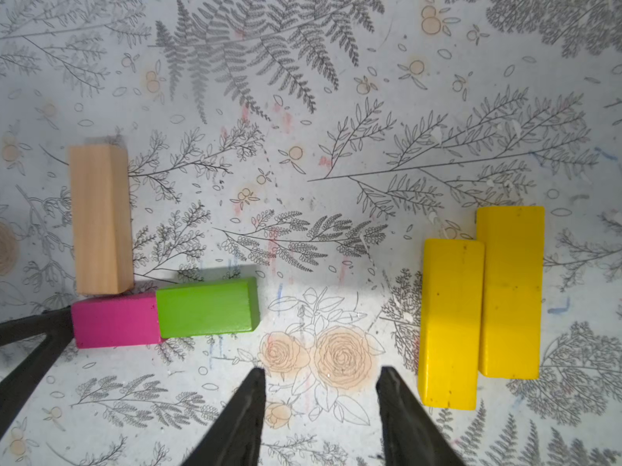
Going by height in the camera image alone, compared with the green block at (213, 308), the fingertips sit lower.
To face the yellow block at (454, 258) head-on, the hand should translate 7.4 cm right and 1.0 cm up.
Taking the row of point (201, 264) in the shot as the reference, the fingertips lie below it.
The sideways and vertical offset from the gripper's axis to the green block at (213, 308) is 6.9 cm left and 2.4 cm down.
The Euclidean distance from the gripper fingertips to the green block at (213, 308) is 9.6 cm.
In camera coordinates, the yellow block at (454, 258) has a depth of 14.8 cm.
